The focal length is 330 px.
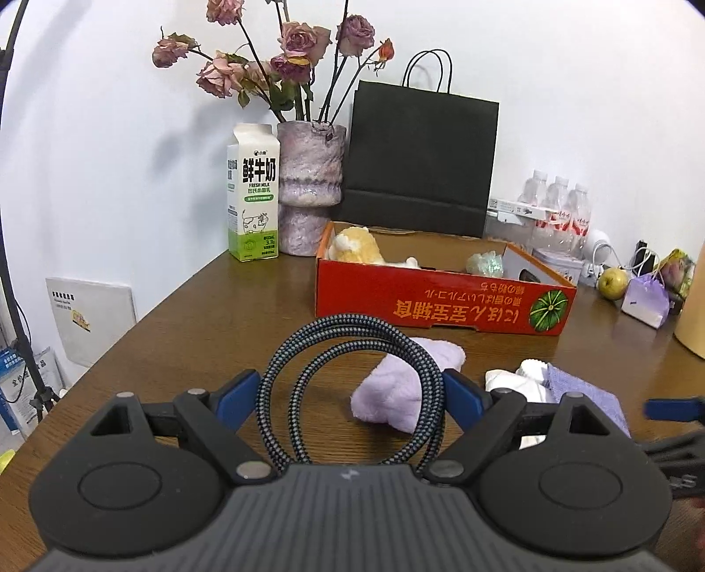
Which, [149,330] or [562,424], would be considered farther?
[149,330]

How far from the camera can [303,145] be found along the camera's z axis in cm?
50.3

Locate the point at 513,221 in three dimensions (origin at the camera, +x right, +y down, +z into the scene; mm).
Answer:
(301, -133, 542)

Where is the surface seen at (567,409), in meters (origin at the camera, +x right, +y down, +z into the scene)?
(0.064, 0.035, 0.078)

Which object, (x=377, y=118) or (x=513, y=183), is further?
(x=513, y=183)

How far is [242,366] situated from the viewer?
276 mm

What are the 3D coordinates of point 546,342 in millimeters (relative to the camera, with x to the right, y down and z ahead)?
(247, 62, 360)

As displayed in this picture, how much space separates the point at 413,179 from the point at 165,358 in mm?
465

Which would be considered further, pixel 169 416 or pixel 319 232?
pixel 319 232

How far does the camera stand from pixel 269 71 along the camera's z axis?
1.501ft

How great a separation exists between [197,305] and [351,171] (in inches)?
13.14

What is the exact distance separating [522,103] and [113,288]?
1.128 m

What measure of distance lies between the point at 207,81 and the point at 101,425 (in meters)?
0.470

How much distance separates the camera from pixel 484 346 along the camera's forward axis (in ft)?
1.120

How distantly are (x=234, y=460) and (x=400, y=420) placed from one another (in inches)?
6.15

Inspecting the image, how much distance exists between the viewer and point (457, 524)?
0.043m

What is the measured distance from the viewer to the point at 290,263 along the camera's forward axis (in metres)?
0.549

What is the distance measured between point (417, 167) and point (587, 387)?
43.1 cm

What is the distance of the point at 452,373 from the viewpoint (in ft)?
0.450

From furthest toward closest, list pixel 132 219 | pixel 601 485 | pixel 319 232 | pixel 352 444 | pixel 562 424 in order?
pixel 132 219
pixel 319 232
pixel 352 444
pixel 562 424
pixel 601 485

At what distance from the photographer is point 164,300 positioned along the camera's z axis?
375mm

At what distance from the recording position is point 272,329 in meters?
0.342

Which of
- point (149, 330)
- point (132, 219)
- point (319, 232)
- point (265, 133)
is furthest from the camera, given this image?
point (132, 219)
